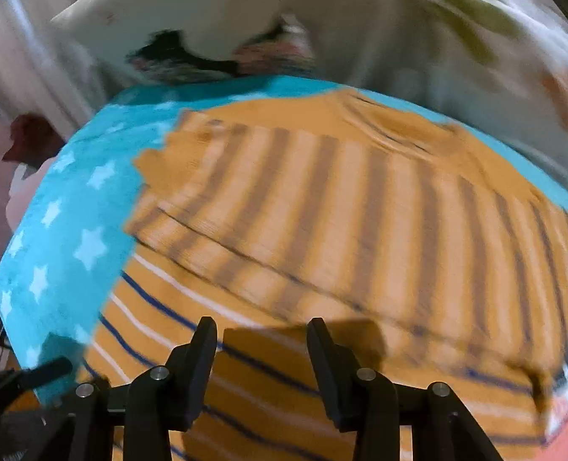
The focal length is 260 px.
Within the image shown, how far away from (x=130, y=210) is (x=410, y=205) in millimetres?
256

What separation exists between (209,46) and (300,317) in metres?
0.31

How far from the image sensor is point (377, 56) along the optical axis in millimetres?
262

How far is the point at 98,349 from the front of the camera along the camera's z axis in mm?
153

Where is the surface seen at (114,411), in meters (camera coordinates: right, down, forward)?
(-0.052, 0.055, 0.053)

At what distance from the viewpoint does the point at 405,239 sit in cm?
16.5

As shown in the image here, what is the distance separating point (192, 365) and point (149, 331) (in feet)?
0.35

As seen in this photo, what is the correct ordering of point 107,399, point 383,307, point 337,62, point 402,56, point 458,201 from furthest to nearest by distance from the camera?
point 337,62 → point 402,56 → point 458,201 → point 383,307 → point 107,399

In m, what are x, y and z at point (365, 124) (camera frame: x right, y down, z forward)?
(0.078, -0.101, 0.224)

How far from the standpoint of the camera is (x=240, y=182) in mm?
203

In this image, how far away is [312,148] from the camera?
21.1cm

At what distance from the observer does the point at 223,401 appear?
0.431 feet

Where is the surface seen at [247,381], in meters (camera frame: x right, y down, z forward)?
(-0.021, 0.090, 0.137)

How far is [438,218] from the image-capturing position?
0.557ft

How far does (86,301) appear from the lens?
0.625 ft

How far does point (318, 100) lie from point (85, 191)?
0.998 feet

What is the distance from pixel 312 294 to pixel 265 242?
47mm

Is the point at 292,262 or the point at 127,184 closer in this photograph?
the point at 292,262

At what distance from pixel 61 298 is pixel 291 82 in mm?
370

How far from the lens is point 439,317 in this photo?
0.451 ft

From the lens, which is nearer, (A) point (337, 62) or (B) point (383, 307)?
(B) point (383, 307)

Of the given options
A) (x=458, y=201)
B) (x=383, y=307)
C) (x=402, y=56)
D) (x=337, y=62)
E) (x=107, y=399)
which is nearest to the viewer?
(x=107, y=399)
